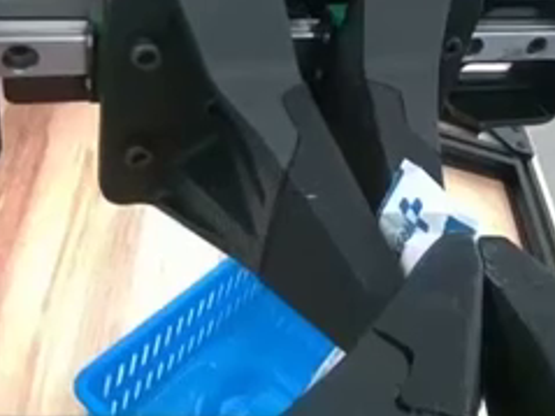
Distance of the point at (196,412) from the lens, in centimeters?
=> Estimated at 37.8 cm.
What distance separates the point at (40,403) from the camera, in centimeters?
=> Somewhere near 35.9 cm.
How far are the point at (509,349) and the point at (458,391) from each other, in centimeters?
=> Around 2.1 cm.
Could you figure out which of the point at (291,73) and the point at (528,208) is farther away?
=> The point at (528,208) sits farther back.
what is distance between the point at (196,412) and the point at (94,287)
[centimeters]
=> It's about 8.3 cm.
